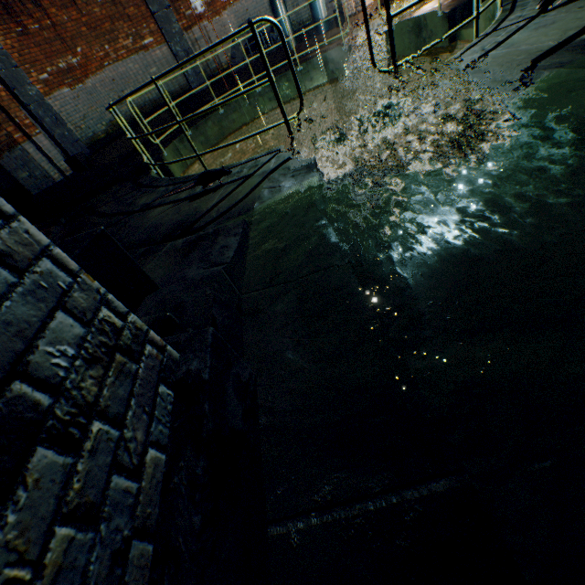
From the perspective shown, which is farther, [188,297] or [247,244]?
[247,244]

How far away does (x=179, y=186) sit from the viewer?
4379 mm

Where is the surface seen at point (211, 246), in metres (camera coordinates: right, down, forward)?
(-0.62, -0.36, 2.26)

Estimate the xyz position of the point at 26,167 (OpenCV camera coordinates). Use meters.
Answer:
(-7.26, -3.41, 8.00)

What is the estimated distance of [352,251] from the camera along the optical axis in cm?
210

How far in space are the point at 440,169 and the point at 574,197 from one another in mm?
959

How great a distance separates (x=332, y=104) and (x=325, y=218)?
9778mm

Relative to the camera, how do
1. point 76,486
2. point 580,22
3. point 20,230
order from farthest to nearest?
point 580,22 > point 20,230 > point 76,486

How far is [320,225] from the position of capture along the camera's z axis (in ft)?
7.43

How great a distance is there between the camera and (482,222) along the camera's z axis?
71.6 inches

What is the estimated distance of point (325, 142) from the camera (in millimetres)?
10875

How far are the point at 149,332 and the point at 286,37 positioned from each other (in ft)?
45.1

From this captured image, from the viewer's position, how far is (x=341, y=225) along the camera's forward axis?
2.39 m

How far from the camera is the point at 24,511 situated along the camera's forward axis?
488 mm

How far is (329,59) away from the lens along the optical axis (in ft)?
29.2

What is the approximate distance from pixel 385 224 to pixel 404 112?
2083mm

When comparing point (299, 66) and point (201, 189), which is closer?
point (201, 189)

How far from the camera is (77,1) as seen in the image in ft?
28.7

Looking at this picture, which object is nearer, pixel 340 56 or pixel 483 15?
pixel 483 15

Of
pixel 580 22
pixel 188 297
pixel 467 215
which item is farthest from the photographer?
pixel 580 22

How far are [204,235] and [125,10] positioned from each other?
39.7 ft

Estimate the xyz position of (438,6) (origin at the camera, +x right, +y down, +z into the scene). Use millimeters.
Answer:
(3248, -6363, 6516)

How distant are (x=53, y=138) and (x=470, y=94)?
10426 millimetres
